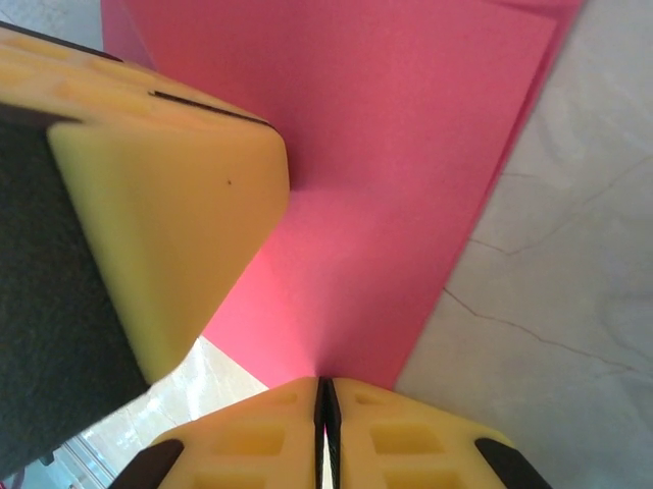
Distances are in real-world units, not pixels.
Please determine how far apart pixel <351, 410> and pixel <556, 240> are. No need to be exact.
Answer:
4 cm
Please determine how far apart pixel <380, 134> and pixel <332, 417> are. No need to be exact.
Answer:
6 cm
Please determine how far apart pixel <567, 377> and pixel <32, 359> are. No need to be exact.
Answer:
7 cm
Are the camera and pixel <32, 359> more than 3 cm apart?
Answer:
yes
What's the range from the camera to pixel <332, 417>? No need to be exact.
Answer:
8 cm
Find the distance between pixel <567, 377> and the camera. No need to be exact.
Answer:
6 cm
